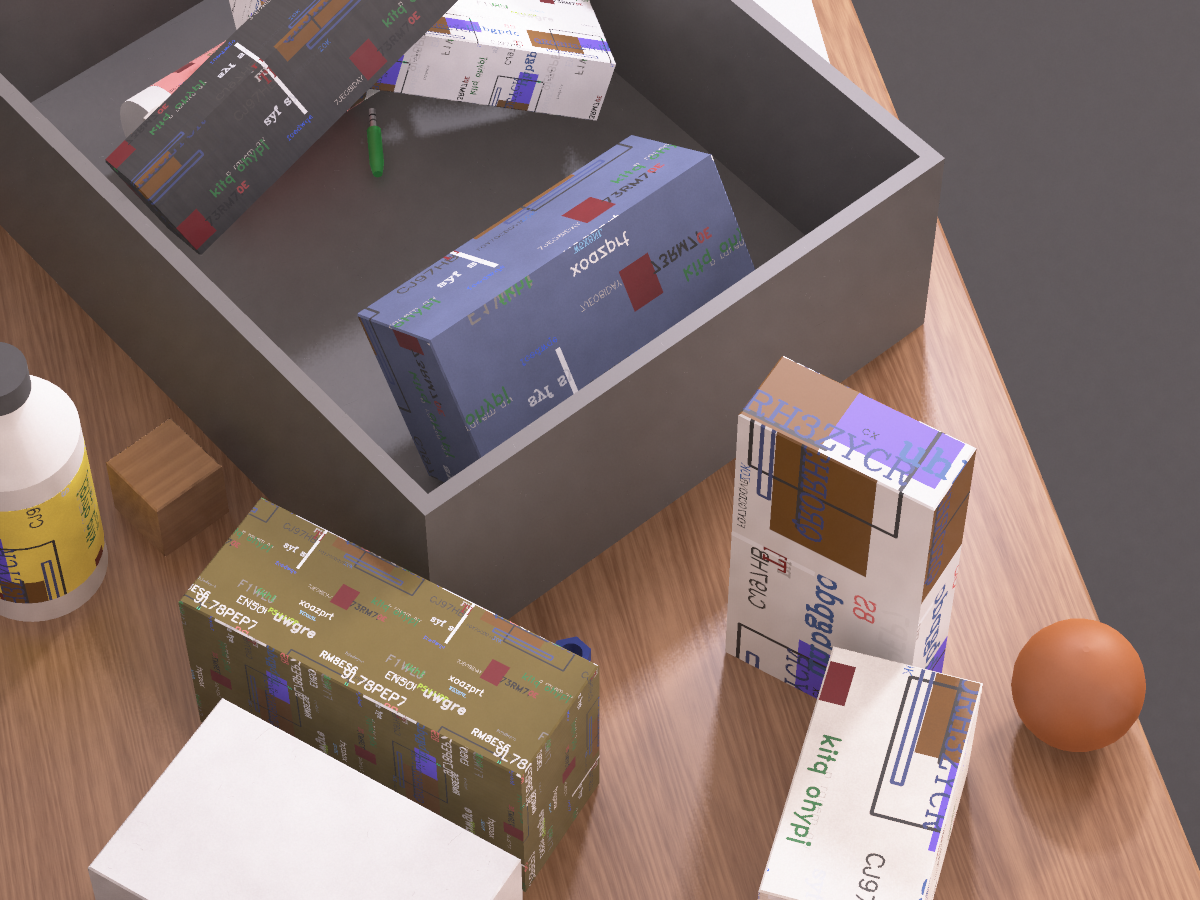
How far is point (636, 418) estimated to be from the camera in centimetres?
145.7

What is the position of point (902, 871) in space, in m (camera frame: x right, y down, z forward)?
(0.121, 0.169, 1.339)

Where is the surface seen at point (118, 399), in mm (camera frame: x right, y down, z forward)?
(-227, -24, 1570)

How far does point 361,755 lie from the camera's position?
4.603 feet

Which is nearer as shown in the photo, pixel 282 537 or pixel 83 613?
pixel 282 537

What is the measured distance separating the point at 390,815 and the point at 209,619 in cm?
12.0

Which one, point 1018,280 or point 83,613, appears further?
point 1018,280

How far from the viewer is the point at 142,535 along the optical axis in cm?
152.5

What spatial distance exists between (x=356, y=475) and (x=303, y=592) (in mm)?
62

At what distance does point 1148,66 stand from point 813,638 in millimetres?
1491

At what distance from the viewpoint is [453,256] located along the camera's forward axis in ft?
4.972

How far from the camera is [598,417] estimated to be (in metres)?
1.433

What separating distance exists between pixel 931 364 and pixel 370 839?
0.405 m

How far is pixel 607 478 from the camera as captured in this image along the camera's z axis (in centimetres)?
147.5

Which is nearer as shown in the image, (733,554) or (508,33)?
(733,554)

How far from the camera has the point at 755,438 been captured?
134.9cm

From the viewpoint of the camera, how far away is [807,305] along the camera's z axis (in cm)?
150.0
